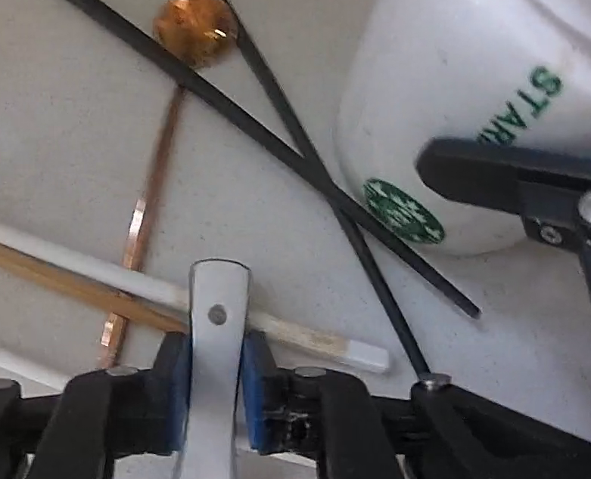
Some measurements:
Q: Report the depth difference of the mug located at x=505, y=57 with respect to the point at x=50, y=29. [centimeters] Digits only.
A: -9.7
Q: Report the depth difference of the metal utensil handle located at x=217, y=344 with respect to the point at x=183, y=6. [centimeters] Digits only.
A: -5.6
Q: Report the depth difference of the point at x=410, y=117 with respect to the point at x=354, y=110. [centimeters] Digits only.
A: -3.2
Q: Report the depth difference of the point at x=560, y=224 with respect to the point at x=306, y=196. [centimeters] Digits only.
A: -8.7
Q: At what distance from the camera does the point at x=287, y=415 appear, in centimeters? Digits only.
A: 10.5
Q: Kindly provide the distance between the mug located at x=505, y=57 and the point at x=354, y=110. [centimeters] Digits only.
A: 7.2
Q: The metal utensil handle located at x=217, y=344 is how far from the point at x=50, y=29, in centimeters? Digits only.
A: 15.0
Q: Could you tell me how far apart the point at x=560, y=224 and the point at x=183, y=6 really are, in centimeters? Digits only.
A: 15.9
